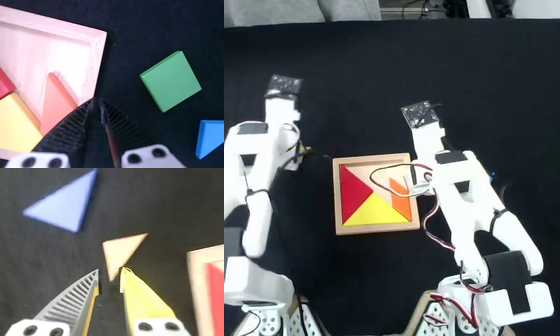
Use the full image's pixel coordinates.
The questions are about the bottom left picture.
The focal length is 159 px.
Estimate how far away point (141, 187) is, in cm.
13.3
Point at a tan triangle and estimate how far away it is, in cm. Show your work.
Position in the image: (122, 250)
Endpoints: (107, 240), (129, 258)
Apparent size = sqrt((129 - 107)^2 + (258 - 240)^2) = 28 px
Physical size ≈ 2.6 cm
Distance = focal length * physical size / apparent size = 159 * 2.6 / 28 = 14.8 cm
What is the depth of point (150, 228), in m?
0.138
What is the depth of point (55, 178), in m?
0.137
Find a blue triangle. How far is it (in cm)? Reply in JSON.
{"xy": [63, 203], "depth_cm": 14.0}
